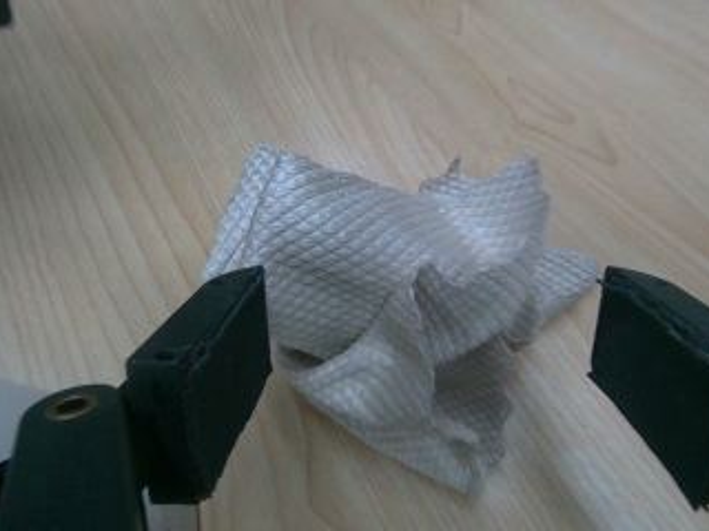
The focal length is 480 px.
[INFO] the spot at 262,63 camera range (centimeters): 24
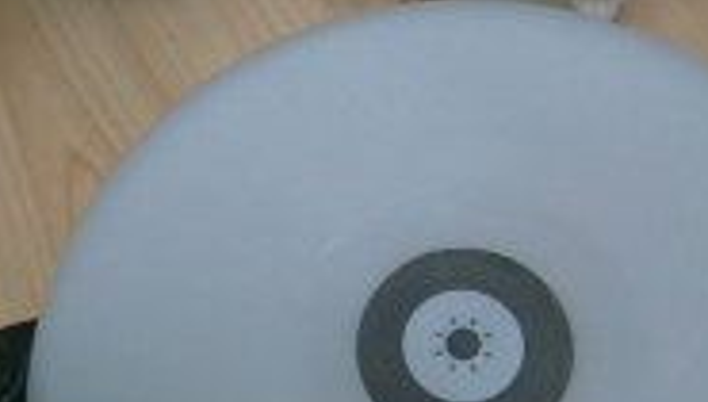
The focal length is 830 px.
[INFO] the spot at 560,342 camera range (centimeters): 7
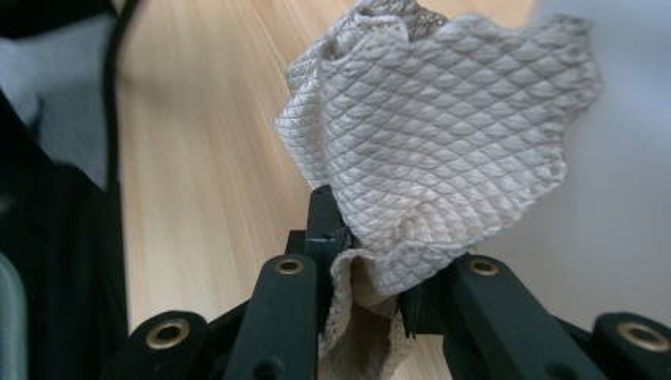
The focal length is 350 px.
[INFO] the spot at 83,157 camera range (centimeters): 110
